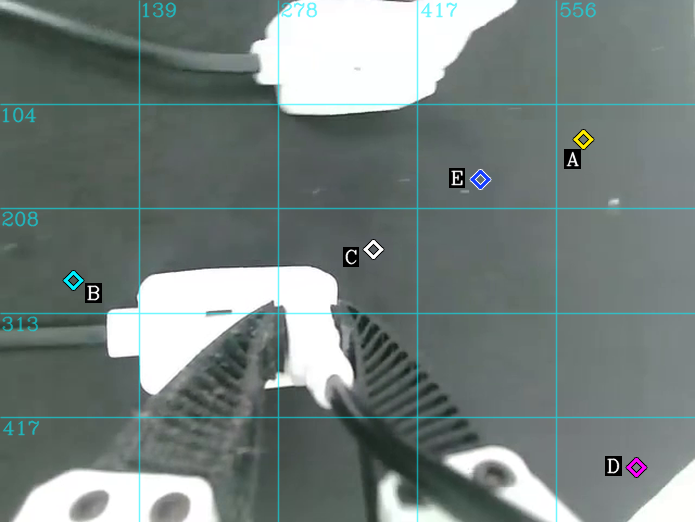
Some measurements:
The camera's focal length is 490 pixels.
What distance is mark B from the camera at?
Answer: About 14 centimeters
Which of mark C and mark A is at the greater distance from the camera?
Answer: Mark A
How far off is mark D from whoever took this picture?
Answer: About 28 centimeters
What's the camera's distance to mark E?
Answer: About 21 centimeters
